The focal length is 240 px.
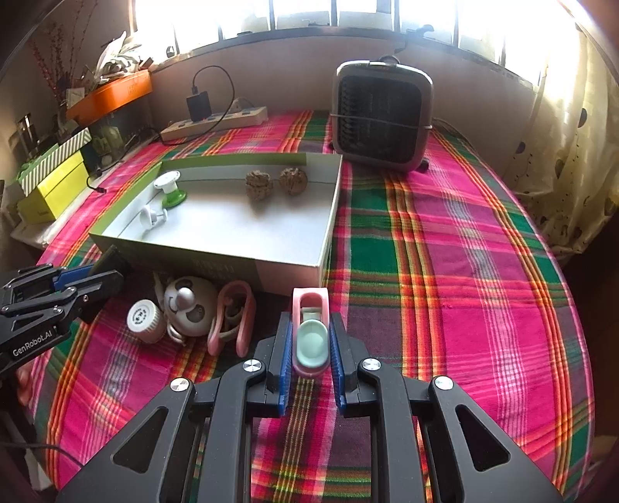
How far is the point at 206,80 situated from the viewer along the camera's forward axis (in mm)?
438

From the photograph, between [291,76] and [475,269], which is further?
[291,76]

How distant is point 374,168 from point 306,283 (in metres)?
0.196

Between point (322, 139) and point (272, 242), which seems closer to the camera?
point (272, 242)

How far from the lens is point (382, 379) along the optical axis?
6.8 centimetres

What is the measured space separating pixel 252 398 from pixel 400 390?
0.152 feet

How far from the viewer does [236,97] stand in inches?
18.67

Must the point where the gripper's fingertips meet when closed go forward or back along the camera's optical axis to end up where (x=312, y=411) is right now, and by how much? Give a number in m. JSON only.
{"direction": "back", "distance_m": 0.019}

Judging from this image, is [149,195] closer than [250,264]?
No

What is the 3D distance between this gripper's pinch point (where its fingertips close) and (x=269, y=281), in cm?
3.8

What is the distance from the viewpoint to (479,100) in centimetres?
35.9

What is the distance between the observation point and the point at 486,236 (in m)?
0.191

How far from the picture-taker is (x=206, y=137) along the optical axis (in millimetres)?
409

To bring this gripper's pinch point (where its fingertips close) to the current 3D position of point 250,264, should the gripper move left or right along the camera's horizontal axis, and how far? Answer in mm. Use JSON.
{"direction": "left", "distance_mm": 36}

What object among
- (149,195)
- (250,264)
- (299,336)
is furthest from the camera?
(149,195)

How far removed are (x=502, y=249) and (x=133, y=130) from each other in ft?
2.649

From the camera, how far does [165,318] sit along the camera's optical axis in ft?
0.463

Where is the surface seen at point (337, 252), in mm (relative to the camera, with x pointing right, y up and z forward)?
(23, 5, 184)

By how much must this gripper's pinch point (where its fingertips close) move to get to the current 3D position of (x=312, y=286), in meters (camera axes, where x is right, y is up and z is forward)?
(0.002, 0.020, 0.013)

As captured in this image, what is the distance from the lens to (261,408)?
6.3 centimetres

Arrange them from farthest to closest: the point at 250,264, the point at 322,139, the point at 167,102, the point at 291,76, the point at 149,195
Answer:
the point at 167,102
the point at 291,76
the point at 322,139
the point at 149,195
the point at 250,264

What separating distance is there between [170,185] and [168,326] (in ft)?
0.561

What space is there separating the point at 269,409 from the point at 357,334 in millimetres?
88

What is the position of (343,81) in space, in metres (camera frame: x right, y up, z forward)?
(0.040, 0.198, 0.208)

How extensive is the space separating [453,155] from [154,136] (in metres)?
0.717

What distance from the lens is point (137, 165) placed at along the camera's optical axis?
0.362 m

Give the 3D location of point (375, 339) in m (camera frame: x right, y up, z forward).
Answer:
(0.042, -0.049, 0.137)
